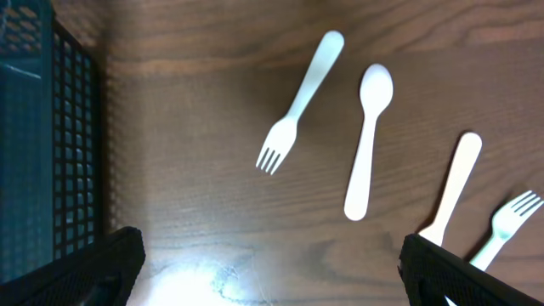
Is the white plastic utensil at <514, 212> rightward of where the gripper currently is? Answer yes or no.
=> yes
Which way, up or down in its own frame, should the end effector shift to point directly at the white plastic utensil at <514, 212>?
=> down
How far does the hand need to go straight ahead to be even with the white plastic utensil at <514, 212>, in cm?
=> 15.6 cm
